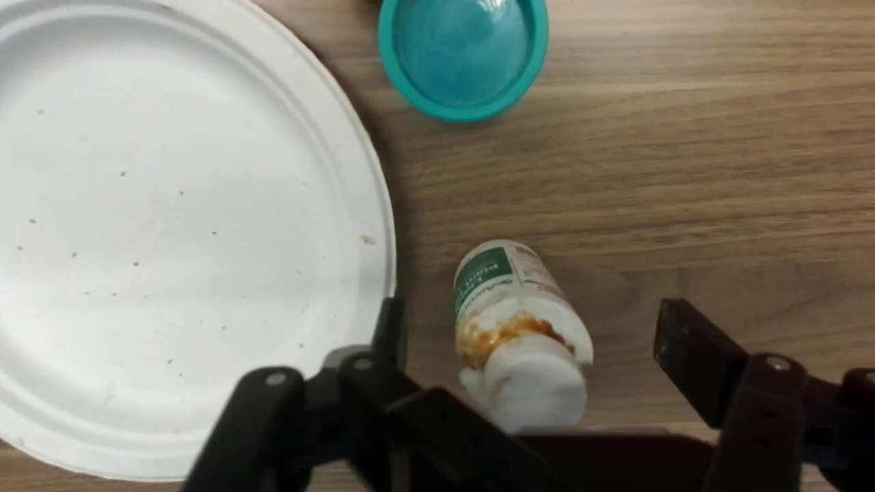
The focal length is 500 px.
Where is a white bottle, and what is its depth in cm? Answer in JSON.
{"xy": [523, 344], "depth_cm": 13.9}
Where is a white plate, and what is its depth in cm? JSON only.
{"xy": [199, 236], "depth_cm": 22.1}
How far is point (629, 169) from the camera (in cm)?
21.2
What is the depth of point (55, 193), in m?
0.216
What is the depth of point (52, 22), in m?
0.186
